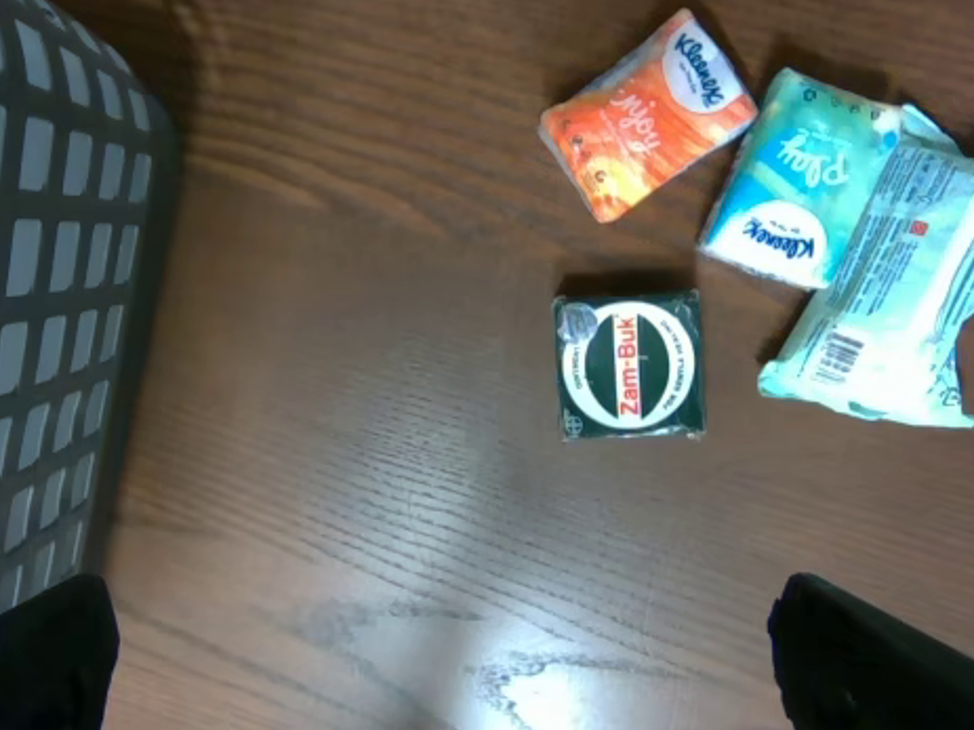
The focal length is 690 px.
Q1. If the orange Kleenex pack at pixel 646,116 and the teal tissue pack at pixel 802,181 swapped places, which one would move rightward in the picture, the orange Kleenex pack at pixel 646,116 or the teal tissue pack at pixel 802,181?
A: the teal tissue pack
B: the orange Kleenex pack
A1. B

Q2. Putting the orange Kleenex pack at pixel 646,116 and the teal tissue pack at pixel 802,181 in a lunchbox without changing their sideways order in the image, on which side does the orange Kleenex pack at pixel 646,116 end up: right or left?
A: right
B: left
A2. B

